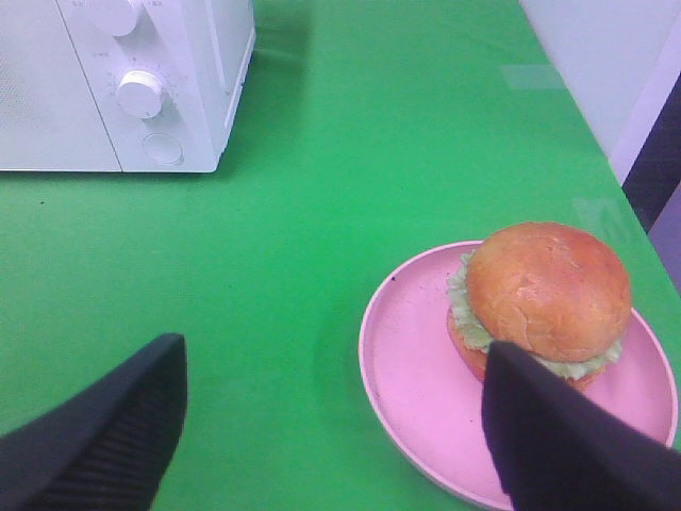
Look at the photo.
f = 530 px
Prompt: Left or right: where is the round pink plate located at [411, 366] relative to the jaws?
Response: Pretty sure it's right.

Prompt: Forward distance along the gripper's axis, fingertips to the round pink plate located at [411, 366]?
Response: 0.224 meters ahead.

